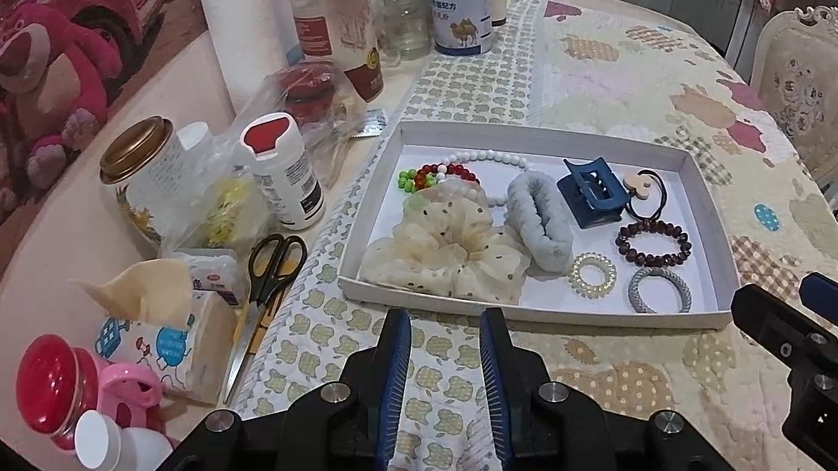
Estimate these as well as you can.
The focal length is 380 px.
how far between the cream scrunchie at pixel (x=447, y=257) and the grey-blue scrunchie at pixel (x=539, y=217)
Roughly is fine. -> About 82 millimetres
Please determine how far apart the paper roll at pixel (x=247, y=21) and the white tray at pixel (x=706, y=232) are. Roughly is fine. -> About 541 millimetres
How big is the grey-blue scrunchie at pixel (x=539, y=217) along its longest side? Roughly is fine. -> About 91 millimetres
